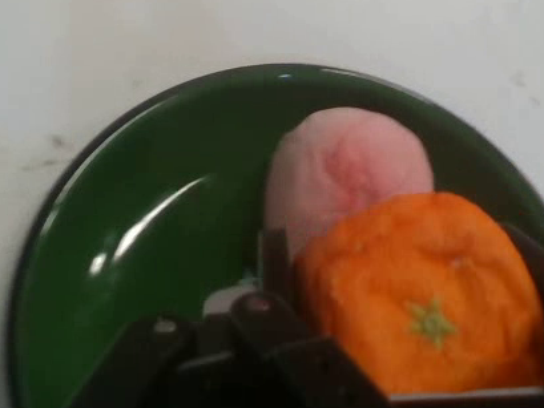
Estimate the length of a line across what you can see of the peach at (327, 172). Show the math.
Real span ≈ 6.4 cm
Edge pixels: (265, 202), (412, 132)
Span in the image = √((412 − 265)² + (202 − 132)²) = 163 px
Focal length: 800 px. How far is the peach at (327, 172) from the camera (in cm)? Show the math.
Depth = focal length × real span / span in the image = 800 × 6.4 / 163 = 31.4 cm
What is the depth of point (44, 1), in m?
0.402
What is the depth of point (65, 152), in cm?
36.3
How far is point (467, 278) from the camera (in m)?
0.154
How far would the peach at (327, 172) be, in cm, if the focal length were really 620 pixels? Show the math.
Depth = focal length × real span / span in the image = 620 × 6.4 / 163 = 24.3 cm
